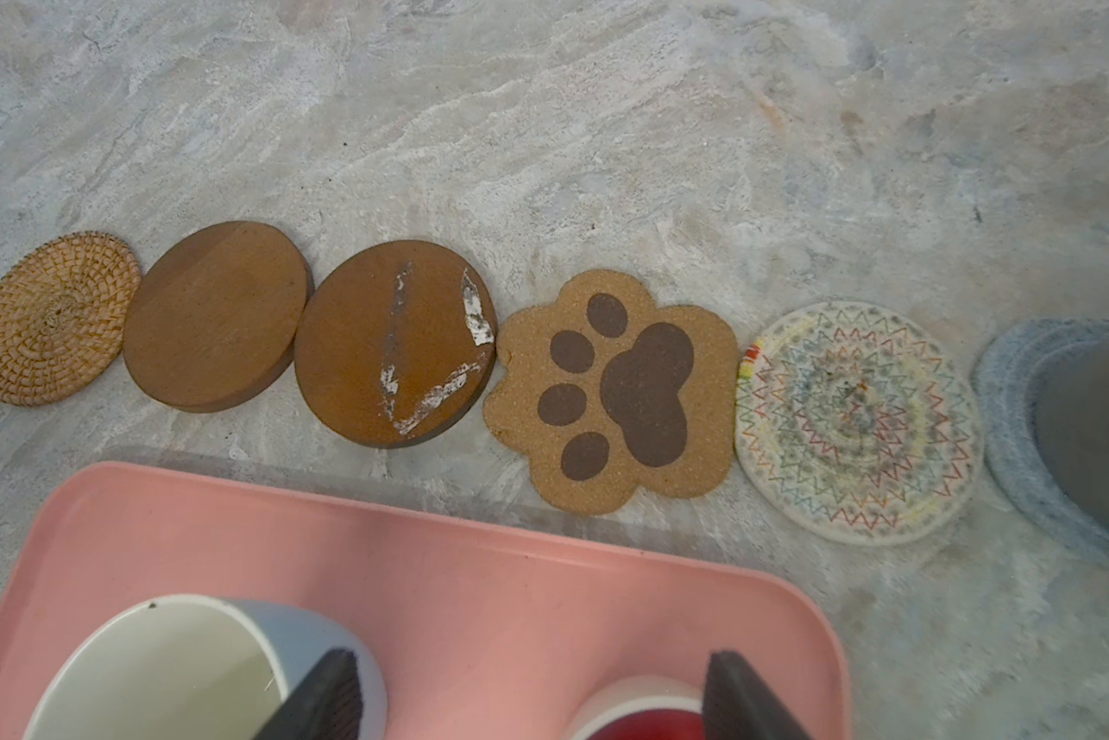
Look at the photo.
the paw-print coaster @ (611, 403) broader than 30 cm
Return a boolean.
False

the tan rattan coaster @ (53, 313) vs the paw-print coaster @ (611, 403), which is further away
The tan rattan coaster.

